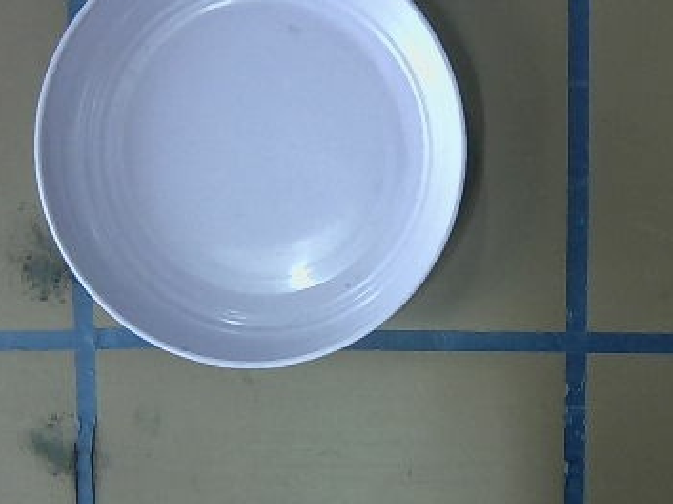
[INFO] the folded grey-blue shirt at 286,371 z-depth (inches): no folded grey-blue shirt visible
